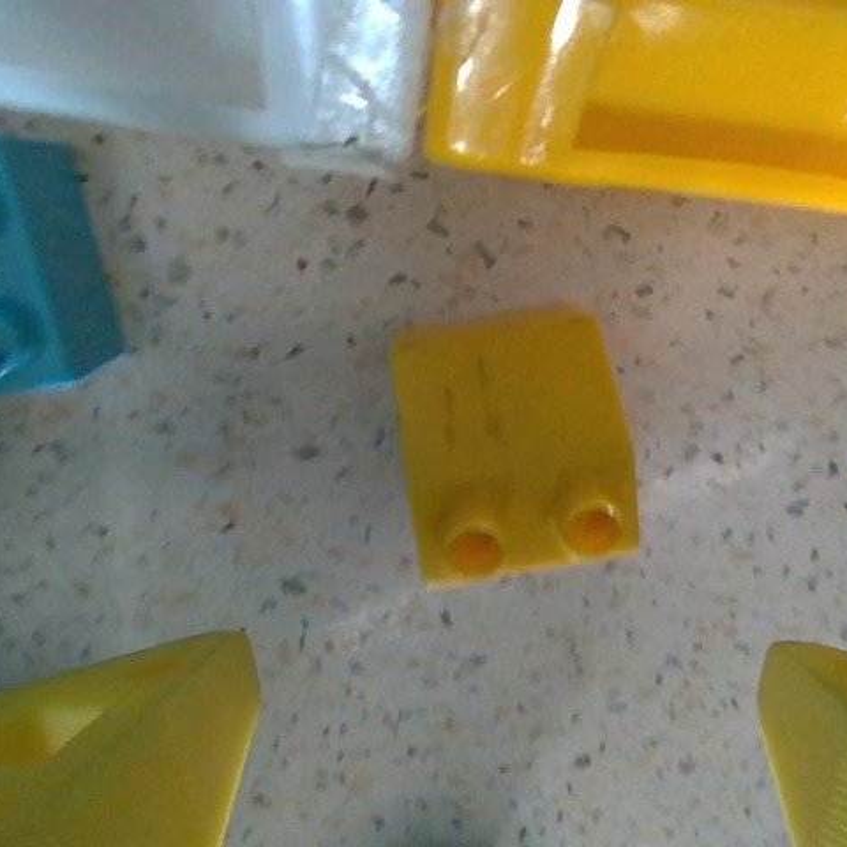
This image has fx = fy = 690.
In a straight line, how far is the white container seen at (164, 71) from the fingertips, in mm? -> Measured from the fingertips, the white container seen at (164, 71) is 81 mm away.
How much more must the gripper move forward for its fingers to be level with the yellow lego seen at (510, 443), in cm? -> Counting only the direction the gripper points, the yellow lego seen at (510, 443) is ahead of the jaw tips by 1.5 cm.
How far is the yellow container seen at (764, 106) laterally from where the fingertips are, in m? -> The off-center distance of the yellow container seen at (764, 106) from the gripper centerline is 0.026 m to the right.
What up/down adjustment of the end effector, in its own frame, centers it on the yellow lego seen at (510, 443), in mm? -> The up/down offset of the yellow lego seen at (510, 443) from the tool axis, in the gripper's frame, is 28 mm up.
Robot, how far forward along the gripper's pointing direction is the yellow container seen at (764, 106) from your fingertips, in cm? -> The yellow container seen at (764, 106) lies ahead of the gripper tips, along the gripper axis, by 1.0 cm.
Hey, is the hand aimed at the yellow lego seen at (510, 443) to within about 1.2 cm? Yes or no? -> No
